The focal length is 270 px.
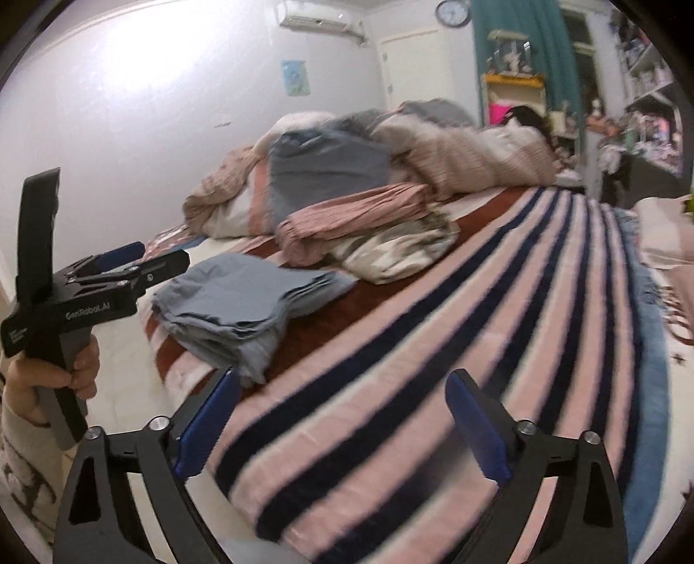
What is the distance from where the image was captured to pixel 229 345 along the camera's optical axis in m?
0.27

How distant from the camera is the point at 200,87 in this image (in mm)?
1433

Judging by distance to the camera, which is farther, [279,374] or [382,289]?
[382,289]

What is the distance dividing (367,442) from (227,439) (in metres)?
0.14

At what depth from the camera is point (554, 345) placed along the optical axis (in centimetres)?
25.2

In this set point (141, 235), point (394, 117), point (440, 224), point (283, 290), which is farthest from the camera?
point (141, 235)

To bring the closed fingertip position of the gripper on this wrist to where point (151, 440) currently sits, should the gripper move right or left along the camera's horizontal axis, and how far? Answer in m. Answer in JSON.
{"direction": "left", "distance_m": 0.057}

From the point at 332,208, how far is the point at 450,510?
458 mm

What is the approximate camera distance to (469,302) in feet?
1.14

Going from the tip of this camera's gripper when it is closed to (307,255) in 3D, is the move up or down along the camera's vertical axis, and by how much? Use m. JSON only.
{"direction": "up", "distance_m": 0.105}

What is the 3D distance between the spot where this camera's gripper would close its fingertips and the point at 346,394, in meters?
0.14

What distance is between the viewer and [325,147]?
49.0cm

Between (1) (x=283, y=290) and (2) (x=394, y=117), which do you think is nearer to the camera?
(1) (x=283, y=290)

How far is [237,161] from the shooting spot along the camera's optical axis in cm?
65.2

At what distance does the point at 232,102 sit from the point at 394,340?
2383mm

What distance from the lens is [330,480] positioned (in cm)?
18.6

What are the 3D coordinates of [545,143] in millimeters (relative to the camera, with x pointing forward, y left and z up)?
(687, -798, 596)

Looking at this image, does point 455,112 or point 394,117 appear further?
point 455,112

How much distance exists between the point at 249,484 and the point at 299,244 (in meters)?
0.36

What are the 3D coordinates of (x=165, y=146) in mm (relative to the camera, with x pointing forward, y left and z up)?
(1485, 1347, 1144)

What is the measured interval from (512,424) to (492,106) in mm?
2830

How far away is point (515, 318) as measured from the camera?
1.004 feet

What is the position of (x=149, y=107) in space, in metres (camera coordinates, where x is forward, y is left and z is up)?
(1.241, 1.449, 1.426)

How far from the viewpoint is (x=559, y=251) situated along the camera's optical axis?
429 millimetres

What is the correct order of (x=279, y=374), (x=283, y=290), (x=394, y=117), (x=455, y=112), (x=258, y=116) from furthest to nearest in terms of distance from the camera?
(x=258, y=116)
(x=455, y=112)
(x=394, y=117)
(x=283, y=290)
(x=279, y=374)

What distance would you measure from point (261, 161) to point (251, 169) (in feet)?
0.12

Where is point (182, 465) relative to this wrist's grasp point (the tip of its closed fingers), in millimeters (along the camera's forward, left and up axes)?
(-75, 46, -11)
